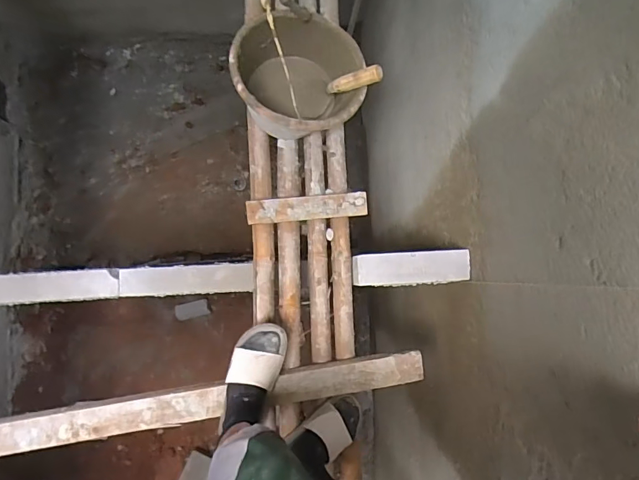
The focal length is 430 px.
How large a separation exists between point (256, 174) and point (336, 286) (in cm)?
34.2

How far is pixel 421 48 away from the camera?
1.412m

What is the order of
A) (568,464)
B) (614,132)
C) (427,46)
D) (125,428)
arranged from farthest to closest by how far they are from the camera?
(427,46), (125,428), (568,464), (614,132)

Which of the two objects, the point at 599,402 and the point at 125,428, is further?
the point at 125,428

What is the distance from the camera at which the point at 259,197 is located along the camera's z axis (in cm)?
106.9

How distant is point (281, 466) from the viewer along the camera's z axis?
0.519m

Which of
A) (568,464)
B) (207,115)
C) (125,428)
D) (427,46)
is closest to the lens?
(568,464)

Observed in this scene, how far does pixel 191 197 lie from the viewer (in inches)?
105.22

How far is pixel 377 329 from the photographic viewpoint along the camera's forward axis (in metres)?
2.312

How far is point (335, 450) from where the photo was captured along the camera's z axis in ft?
3.191

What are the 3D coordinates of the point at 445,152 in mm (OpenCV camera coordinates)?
(346, -239, 1171)

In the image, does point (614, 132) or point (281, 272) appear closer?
point (614, 132)

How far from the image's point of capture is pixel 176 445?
97.28 inches

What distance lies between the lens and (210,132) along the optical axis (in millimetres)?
2610

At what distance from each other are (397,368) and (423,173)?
676 mm

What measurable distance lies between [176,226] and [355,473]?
2035mm

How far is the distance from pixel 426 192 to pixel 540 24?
69.1 cm

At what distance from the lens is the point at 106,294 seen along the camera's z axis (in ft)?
3.817

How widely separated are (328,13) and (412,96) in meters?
0.491

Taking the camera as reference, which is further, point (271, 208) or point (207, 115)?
point (207, 115)

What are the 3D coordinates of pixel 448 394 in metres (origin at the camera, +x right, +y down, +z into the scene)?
(0.368, 0.439, 1.204)

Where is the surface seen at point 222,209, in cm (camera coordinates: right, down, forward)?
(-59.0, -18.4, 263.9)

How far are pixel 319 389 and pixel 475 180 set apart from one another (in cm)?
59.7
